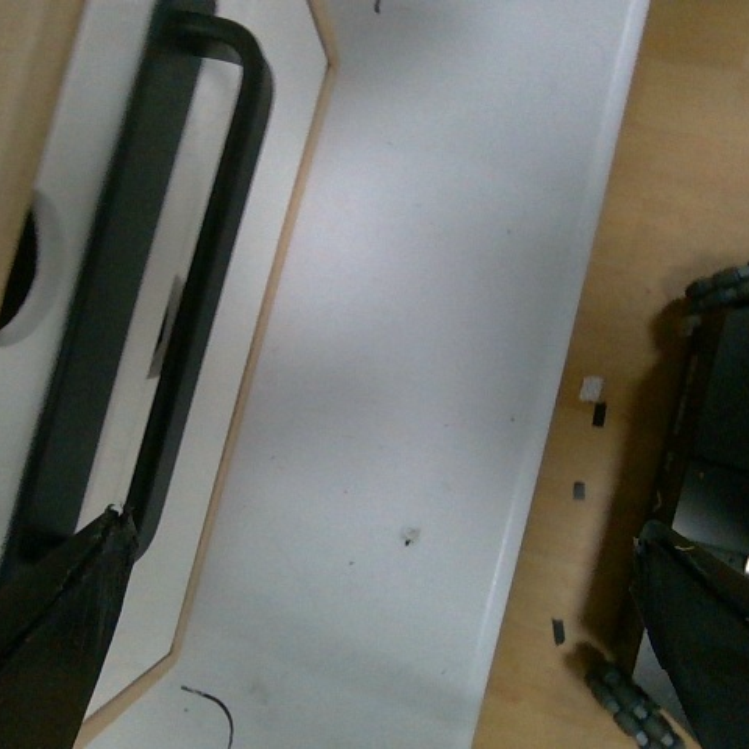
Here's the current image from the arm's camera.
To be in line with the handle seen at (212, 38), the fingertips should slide 39 mm to the left.
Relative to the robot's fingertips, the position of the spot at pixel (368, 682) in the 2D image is lower.
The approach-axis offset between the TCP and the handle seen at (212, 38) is 127 mm.
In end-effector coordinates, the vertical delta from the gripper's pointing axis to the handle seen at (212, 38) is 66 mm up.
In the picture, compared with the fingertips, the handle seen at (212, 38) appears higher.
